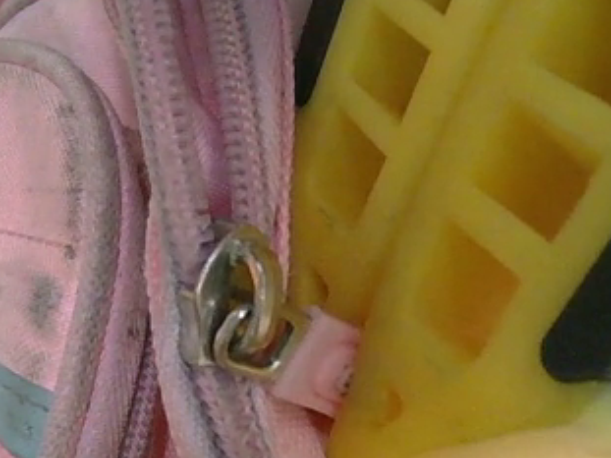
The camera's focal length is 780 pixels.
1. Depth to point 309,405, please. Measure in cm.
7.8
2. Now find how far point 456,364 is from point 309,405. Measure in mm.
17
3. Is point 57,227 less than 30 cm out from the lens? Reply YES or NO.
YES
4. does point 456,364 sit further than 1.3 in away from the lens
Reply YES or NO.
YES
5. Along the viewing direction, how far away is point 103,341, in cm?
9.4
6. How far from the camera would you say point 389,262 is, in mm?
77
